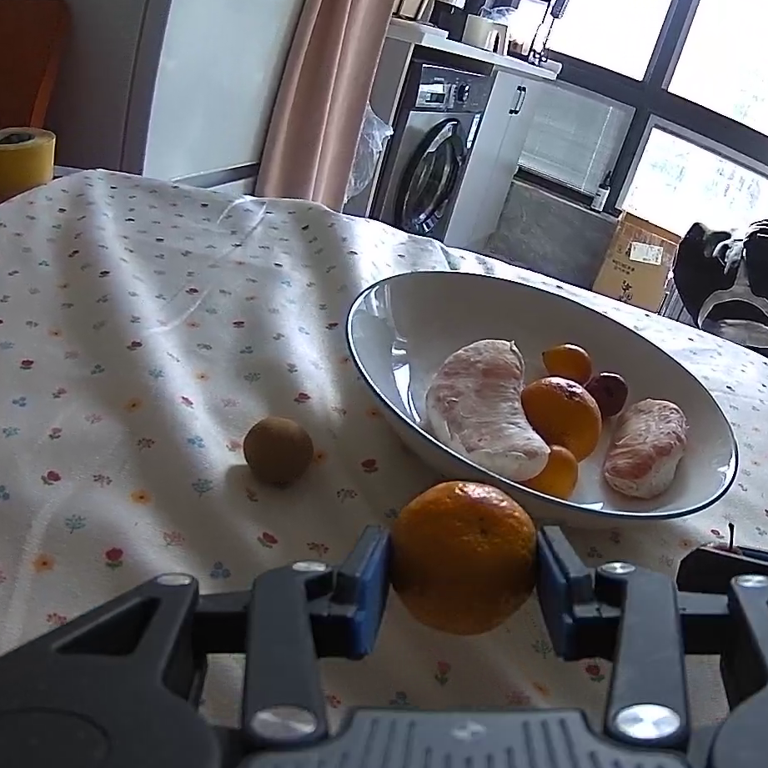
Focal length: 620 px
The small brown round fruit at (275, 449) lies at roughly 22.7 centimeters from the camera.
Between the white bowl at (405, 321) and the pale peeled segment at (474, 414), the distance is 8.3 centimeters.
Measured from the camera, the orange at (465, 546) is 12.9 centimeters away.
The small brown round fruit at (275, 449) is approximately 2.7 centimeters in width.
